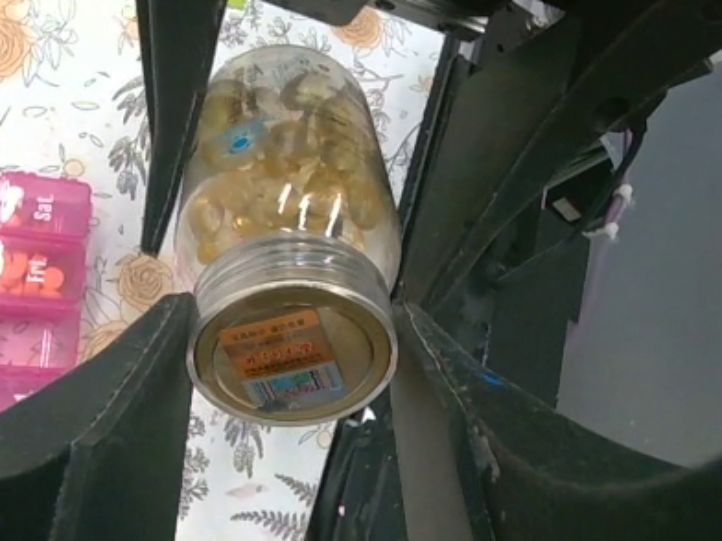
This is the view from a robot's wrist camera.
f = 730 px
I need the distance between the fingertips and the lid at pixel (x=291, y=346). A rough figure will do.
roughly 0.02 m
